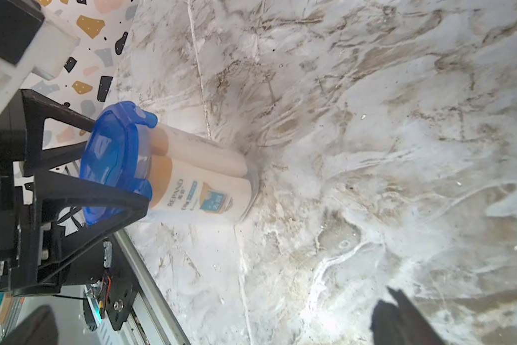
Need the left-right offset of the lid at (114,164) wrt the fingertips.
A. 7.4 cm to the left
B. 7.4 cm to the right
A. 7.4 cm to the left
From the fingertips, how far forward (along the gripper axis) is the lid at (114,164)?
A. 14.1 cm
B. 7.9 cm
A. 14.1 cm
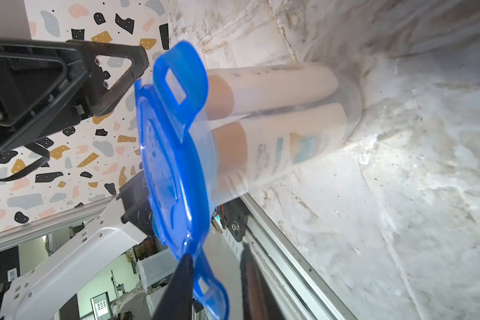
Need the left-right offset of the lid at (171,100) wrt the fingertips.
1.7 cm to the left
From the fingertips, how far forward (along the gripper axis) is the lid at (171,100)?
1.7 cm
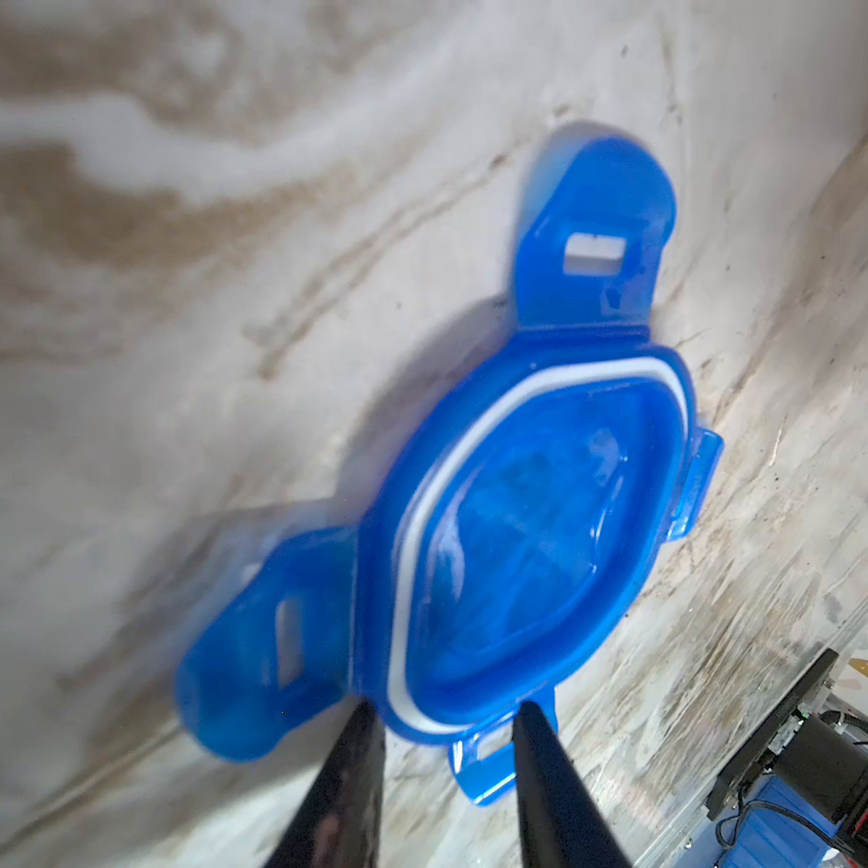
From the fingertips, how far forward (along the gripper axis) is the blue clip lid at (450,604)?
0.6 cm
